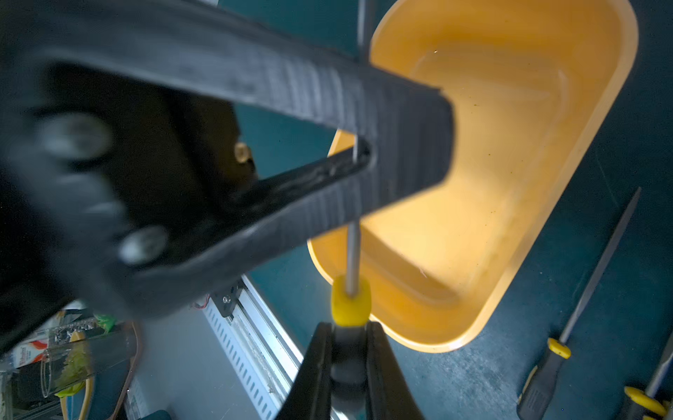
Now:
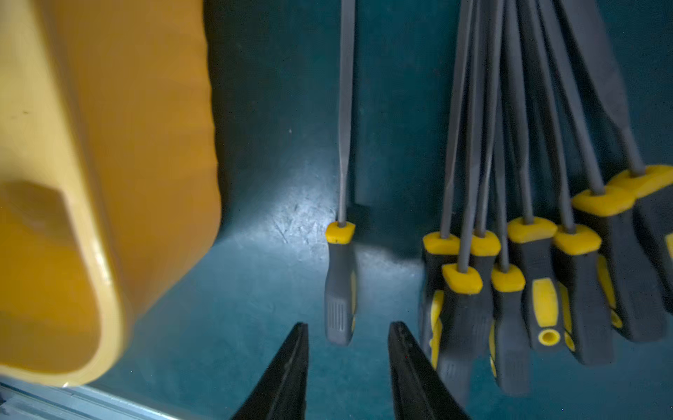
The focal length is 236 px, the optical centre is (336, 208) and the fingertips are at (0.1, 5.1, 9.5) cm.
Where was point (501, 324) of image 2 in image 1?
out of view
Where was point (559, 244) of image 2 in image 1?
out of view
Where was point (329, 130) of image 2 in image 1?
[570, 285]
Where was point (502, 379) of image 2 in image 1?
out of view
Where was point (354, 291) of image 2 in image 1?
[554, 391]
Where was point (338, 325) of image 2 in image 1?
[532, 408]
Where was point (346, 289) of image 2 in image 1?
[551, 387]
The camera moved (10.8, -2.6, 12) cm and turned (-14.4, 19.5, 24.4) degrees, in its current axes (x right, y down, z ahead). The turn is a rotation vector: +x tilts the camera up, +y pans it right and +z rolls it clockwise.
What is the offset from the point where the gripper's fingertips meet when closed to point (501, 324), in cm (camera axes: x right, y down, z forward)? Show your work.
Same point in image 1: out of view, so can't triangulate
Depth by eye: about 10.4 cm
Right of the camera: about 7.2 cm
Down from the camera: about 4.8 cm
Offset = (right, down, depth) - fingertips = (7.2, 4.8, 10.4) - (0.1, 5.1, 9.5) = (7.1, -0.3, 0.9) cm
Between the fingers? no
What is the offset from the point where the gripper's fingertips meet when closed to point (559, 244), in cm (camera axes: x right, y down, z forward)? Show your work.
Same point in image 1: out of view, so can't triangulate
Depth by eye: about 9.5 cm
Right of the camera = (x - centre x) * depth / focal length = (559 - 336) * 9.5 / 236 = 9.0 cm
Down from the camera = (y - centre y) * depth / focal length = (244 - 208) * 9.5 / 236 = 1.4 cm
Offset = (right, down, depth) - fingertips = (9.0, 1.4, 9.5) - (0.1, 5.1, 9.5) = (8.9, -3.7, 0.0) cm
Between the fingers? no
